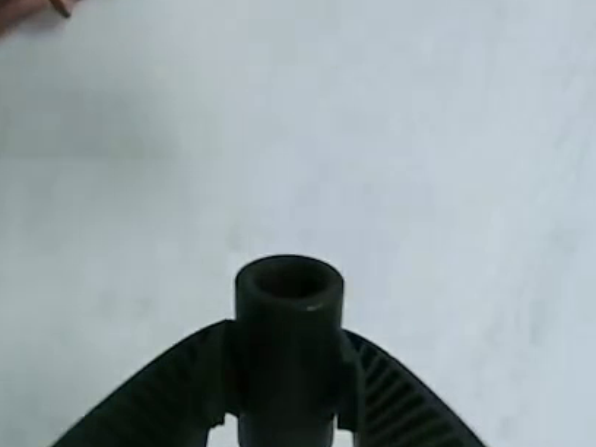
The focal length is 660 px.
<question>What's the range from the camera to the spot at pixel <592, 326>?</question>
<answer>Approximately 0.227 m.</answer>
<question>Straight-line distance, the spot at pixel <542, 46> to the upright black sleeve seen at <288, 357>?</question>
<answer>Approximately 0.167 m.</answer>
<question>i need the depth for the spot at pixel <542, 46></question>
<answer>Approximately 0.231 m.</answer>
